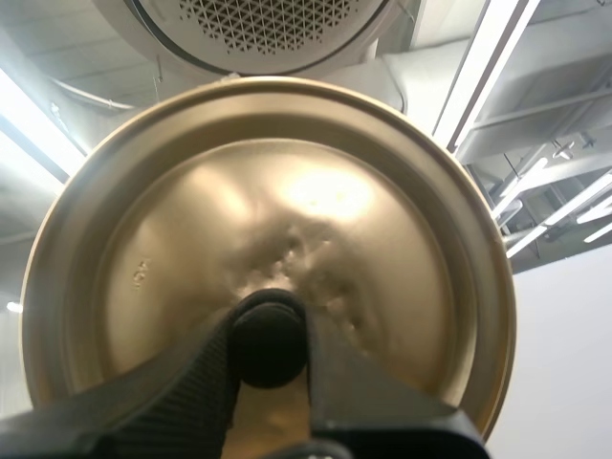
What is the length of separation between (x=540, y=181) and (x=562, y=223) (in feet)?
4.63

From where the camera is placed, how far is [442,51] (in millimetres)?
1696

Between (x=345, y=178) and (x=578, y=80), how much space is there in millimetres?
2065

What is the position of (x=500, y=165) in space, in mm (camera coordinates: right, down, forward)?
(1203, -401, 2371)

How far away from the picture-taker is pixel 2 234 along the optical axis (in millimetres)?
1654

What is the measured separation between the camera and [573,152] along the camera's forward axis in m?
2.05

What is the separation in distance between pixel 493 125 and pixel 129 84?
1.90m

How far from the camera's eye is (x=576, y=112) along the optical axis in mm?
1830

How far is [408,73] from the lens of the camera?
1.64 metres

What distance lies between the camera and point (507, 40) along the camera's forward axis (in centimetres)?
134.9

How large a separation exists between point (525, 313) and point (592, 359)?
3.42 inches

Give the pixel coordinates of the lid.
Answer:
(288,191)

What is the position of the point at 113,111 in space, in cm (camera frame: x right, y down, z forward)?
(-103.8, -60.9, 191.9)

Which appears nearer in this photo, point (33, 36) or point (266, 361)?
point (266, 361)

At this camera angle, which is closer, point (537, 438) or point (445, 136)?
point (537, 438)

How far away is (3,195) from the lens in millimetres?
1583

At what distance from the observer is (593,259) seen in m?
0.44

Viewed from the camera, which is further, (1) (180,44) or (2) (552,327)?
(1) (180,44)
